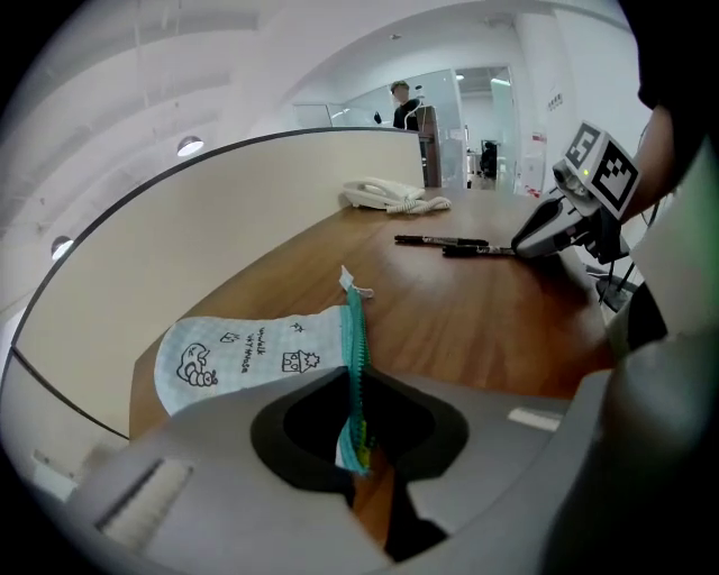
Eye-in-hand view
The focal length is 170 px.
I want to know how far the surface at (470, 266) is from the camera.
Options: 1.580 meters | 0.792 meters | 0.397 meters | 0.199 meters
0.199 meters
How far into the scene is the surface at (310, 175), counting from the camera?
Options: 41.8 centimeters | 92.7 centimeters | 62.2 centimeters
41.8 centimeters
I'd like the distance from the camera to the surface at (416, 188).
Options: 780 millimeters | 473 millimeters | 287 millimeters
473 millimeters
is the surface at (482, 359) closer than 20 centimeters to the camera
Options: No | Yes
Yes
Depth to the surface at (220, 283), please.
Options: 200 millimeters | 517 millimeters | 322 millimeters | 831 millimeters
322 millimeters
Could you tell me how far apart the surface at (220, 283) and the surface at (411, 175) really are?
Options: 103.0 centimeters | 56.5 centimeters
103.0 centimeters
